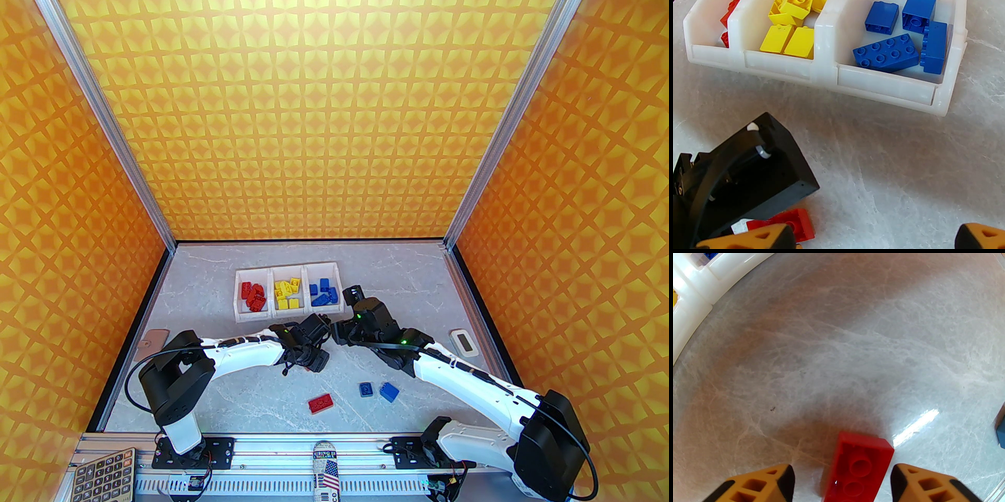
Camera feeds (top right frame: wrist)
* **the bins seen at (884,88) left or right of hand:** right
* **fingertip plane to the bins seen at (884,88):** 154 millimeters
